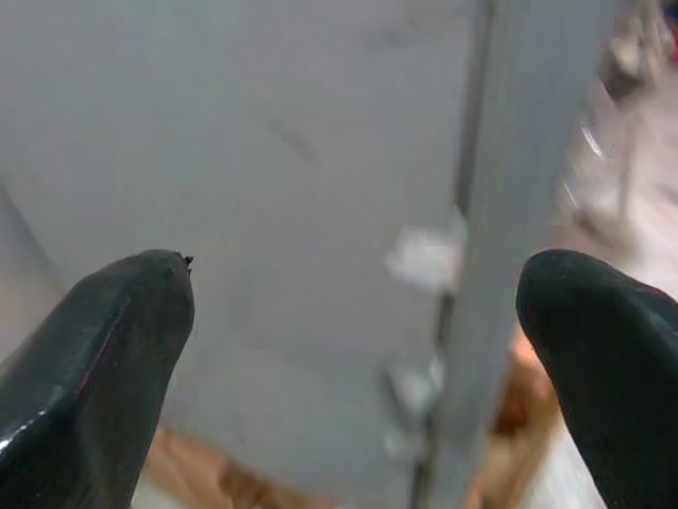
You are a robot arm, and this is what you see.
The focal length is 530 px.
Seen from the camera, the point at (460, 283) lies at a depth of 28.8 cm.
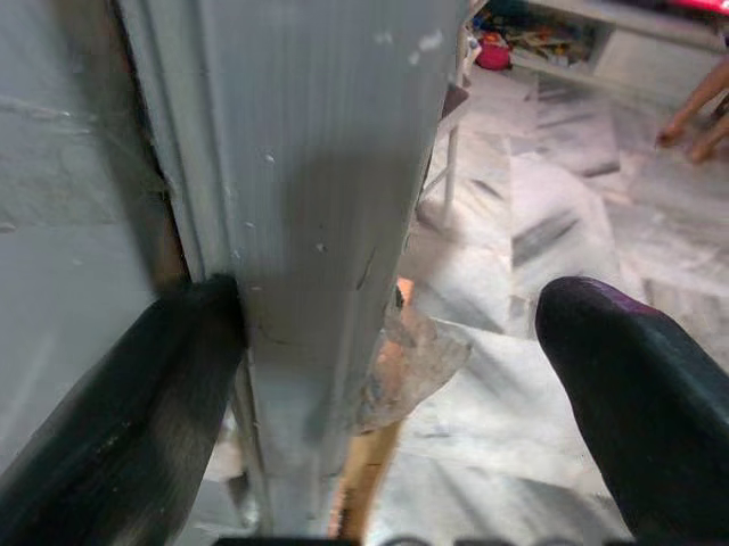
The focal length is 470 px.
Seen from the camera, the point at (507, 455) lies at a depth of 88.0 cm.
